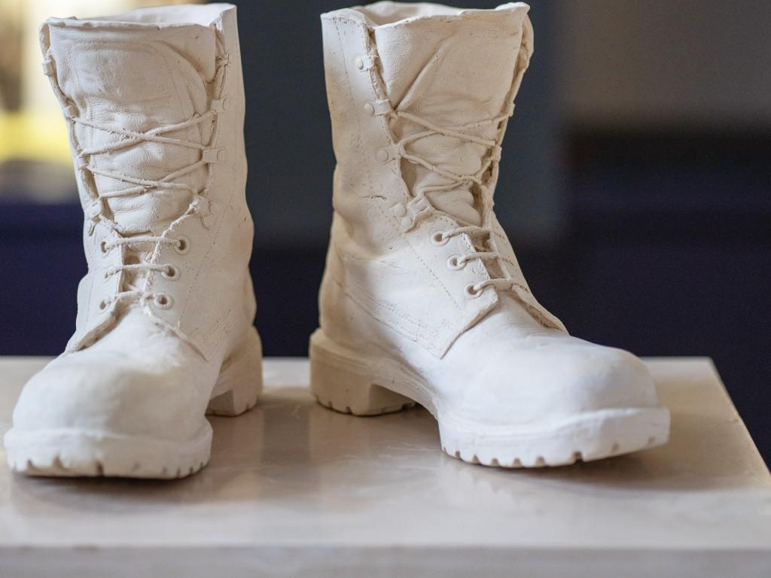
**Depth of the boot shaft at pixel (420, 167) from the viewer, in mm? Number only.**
1043

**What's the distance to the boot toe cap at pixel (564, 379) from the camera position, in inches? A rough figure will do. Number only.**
36

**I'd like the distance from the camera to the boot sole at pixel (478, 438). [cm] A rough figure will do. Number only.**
96

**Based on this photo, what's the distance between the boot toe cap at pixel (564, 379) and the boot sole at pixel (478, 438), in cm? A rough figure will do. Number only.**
7

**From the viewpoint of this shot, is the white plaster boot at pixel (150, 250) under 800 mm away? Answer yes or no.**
No

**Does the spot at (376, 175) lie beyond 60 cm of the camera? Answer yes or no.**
Yes

